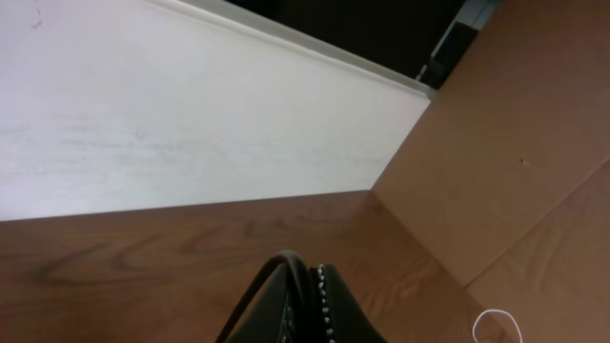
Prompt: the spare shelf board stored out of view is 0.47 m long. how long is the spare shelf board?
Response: 0.47 m

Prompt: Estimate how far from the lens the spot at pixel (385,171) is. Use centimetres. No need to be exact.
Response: 104 cm

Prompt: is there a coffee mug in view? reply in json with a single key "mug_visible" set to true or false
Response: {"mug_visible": false}

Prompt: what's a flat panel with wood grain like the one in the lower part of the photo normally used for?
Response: it's normally used as a surface or side in furniture, like a desk or cabinet.

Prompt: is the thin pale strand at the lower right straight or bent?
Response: it's bent round into a curved loop shape.

